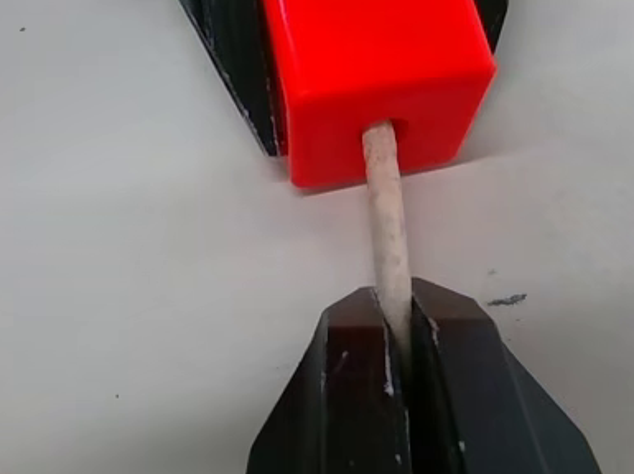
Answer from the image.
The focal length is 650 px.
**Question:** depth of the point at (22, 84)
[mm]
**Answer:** 117 millimetres.

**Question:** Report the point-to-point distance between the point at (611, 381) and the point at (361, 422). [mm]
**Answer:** 47 millimetres.

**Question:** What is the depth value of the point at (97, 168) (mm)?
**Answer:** 110 millimetres.

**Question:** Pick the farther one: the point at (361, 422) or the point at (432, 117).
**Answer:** The point at (432, 117).

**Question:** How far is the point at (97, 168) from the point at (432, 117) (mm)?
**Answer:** 56 millimetres.

